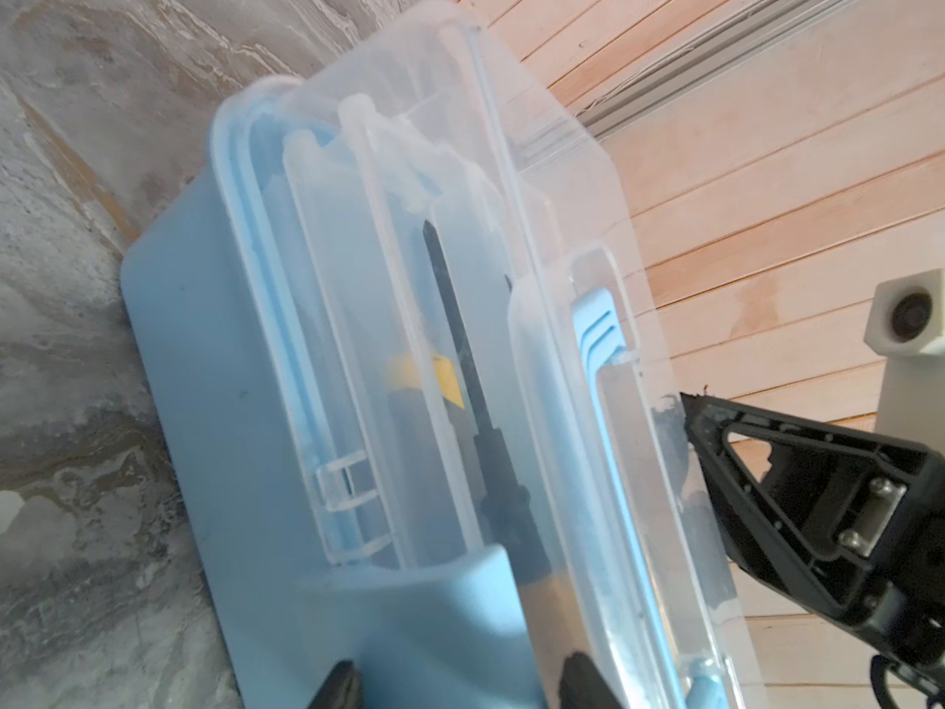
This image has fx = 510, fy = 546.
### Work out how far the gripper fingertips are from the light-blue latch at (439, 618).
About 0.7 in

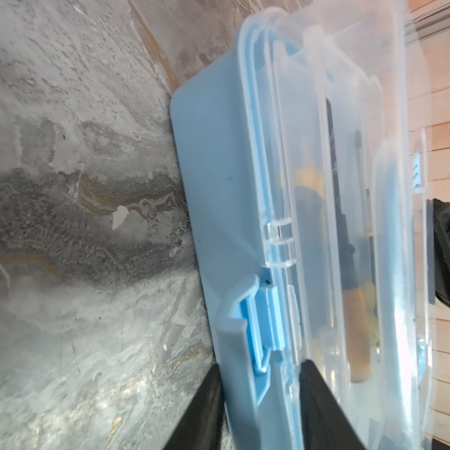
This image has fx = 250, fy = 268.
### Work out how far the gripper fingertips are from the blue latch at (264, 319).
About 1.0 in

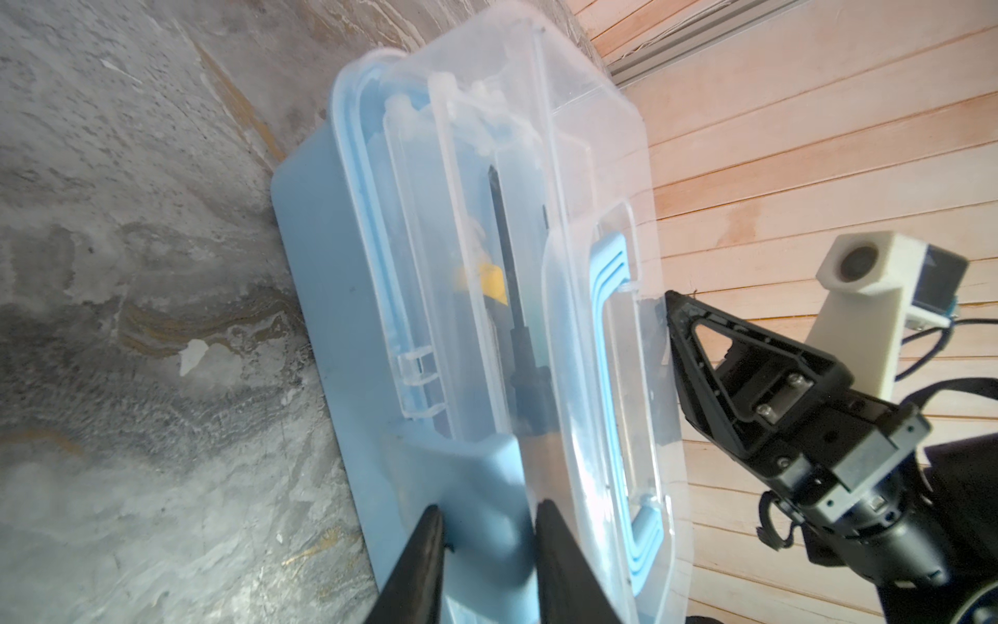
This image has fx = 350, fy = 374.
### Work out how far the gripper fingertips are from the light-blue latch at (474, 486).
About 0.7 in

